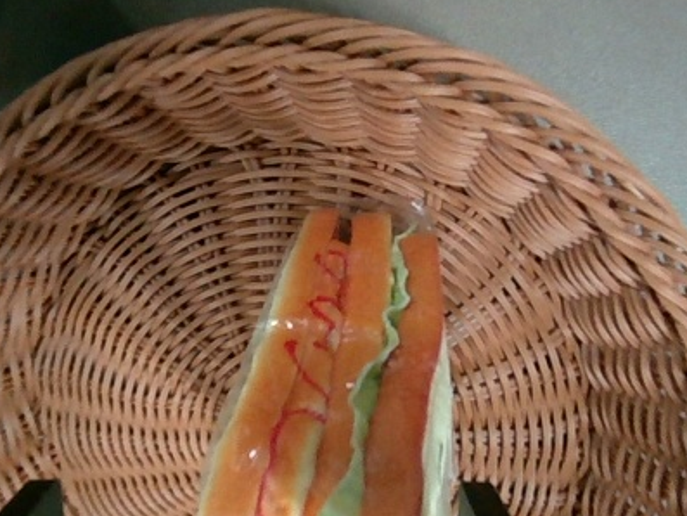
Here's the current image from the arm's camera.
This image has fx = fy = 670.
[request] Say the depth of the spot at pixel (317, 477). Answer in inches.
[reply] 5.5
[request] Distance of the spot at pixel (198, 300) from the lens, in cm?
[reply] 25.0
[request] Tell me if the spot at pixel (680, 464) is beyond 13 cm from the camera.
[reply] Yes.
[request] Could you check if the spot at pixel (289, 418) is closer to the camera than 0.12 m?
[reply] No.
